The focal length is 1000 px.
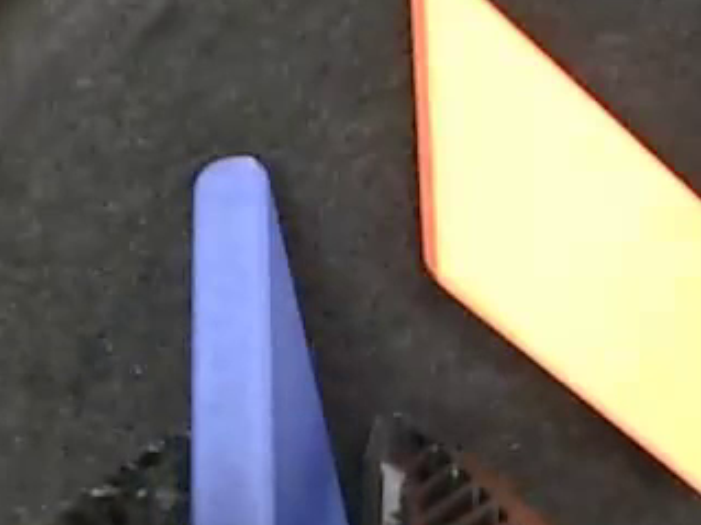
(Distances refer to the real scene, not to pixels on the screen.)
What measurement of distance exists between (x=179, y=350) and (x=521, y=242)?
42 mm

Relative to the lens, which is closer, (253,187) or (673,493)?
(253,187)

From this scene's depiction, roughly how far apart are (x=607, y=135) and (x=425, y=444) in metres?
0.041

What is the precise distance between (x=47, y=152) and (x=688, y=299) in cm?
7.6

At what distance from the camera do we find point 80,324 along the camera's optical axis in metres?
0.118

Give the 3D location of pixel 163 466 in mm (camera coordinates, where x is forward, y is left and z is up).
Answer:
(115, 22, -24)

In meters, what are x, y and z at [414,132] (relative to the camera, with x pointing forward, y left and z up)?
(0.115, -0.007, 0.015)

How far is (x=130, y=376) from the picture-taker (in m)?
0.121

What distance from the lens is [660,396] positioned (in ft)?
0.399

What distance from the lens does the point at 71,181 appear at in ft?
0.368

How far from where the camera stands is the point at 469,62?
0.356 feet

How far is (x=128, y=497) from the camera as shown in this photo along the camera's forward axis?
110 millimetres

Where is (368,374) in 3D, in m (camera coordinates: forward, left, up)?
(0.124, -0.002, -0.014)

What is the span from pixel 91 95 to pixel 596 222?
58 millimetres

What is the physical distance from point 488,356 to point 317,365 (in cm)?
2.1

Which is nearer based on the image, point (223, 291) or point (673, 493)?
point (223, 291)

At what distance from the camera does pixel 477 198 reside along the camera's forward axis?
0.366ft

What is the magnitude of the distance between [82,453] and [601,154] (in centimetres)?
7.2

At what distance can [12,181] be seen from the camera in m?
0.111

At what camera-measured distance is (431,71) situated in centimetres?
10.8
